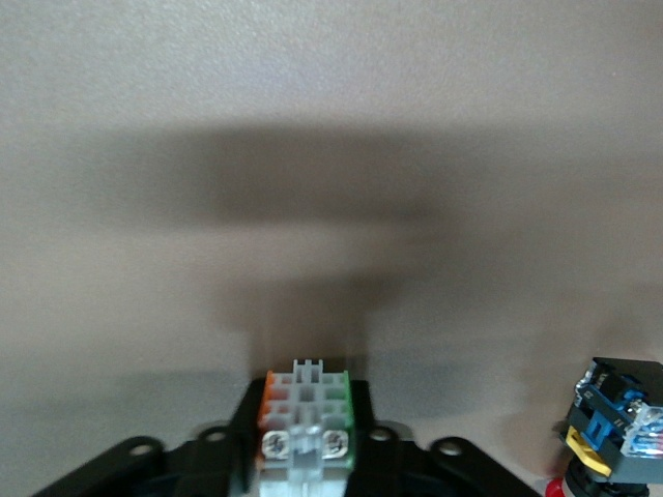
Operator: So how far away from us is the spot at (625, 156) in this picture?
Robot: approx. 13.6 cm
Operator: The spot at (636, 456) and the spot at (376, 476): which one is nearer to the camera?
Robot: the spot at (376, 476)
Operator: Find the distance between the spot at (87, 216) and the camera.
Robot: approx. 12.5 cm
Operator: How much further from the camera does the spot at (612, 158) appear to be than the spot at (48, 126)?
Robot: approx. 2.2 cm
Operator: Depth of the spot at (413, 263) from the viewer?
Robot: approx. 14.3 cm
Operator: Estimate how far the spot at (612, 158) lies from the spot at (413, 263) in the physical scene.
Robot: approx. 7.6 cm
